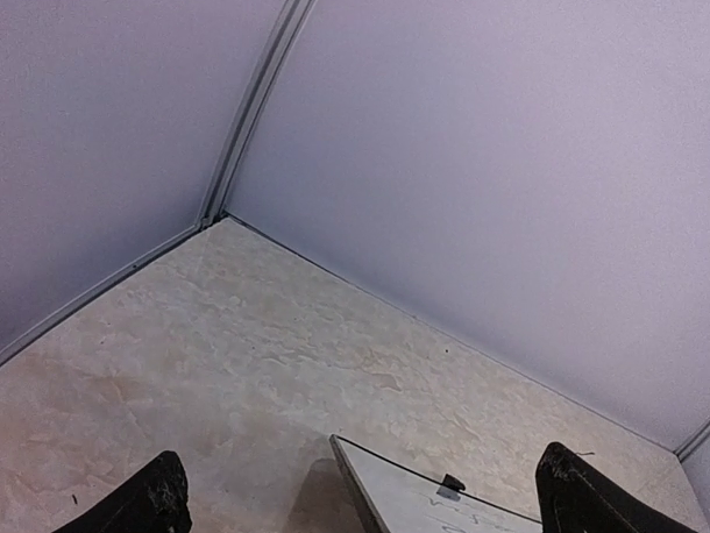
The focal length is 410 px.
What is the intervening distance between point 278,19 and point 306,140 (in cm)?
19.9

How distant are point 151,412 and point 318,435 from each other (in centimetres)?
15.9

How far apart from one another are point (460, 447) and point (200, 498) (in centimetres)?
30.6

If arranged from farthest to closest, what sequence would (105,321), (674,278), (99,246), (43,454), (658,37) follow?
1. (674,278)
2. (658,37)
3. (99,246)
4. (105,321)
5. (43,454)

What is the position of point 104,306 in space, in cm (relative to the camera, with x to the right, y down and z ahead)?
(-26.2, 4.1, 37.3)

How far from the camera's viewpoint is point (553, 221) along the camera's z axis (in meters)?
0.606

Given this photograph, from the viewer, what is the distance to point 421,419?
0.463m

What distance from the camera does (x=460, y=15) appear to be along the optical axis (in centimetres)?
51.8

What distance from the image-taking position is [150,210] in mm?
502

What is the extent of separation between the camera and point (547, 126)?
0.556 meters

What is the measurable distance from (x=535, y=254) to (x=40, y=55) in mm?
687

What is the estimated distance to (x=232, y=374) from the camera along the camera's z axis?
1.281 feet

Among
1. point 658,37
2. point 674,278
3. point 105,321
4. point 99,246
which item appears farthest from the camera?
point 674,278

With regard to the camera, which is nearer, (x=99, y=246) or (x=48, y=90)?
(x=48, y=90)

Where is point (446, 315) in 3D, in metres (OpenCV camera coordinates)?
(0.158, 0.085, 0.696)

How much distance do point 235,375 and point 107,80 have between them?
0.311m

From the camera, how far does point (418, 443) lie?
422 mm

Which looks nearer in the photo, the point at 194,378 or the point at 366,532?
the point at 366,532

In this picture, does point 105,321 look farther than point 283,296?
No

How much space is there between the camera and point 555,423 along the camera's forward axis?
0.587 meters

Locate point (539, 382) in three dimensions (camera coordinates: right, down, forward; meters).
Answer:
(0.356, 0.222, 0.717)

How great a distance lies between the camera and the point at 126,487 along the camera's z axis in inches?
2.80

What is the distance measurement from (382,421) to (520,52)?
0.544m
